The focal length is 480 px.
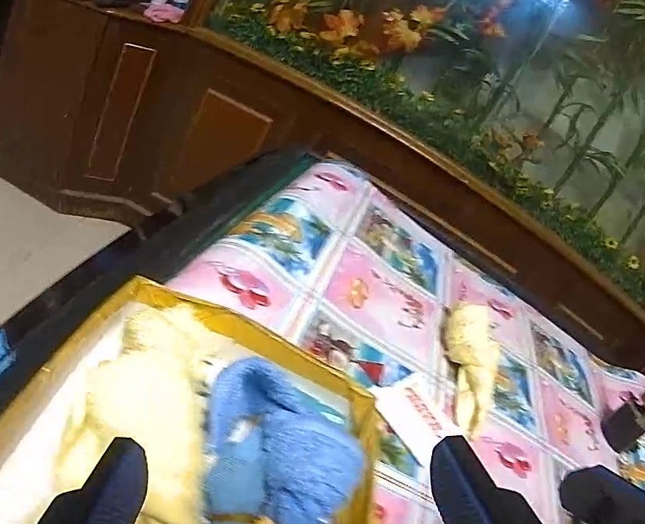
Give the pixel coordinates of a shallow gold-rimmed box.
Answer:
(360, 430)

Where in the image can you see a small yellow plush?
(470, 352)

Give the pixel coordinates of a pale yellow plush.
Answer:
(148, 399)

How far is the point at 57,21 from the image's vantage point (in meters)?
1.196

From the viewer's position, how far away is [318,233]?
21.19 inches

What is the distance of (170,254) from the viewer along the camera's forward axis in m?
0.395

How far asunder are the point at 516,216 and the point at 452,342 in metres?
0.984

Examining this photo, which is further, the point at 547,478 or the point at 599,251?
the point at 599,251

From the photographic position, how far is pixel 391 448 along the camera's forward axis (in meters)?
0.350

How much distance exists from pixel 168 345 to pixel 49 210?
1.538 metres

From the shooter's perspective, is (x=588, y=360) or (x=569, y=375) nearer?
(x=569, y=375)

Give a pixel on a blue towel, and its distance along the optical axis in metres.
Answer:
(305, 493), 0.220 metres

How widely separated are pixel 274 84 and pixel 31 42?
81.5 cm

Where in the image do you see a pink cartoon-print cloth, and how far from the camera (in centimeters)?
[548,399], 54.2 centimeters

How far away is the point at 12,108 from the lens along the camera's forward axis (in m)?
1.353

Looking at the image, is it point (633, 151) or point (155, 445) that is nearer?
point (155, 445)

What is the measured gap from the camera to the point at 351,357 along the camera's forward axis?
414 mm

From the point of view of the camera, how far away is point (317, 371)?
317 mm

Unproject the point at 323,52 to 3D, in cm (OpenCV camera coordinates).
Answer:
(1.0, -61.3, 132.1)

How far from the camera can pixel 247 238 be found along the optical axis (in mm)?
460

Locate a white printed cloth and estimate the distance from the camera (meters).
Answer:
[411, 415], 0.377 meters

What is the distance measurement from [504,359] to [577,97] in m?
1.072

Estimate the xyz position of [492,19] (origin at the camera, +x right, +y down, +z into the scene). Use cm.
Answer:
(48.3, -69.4, 119.1)
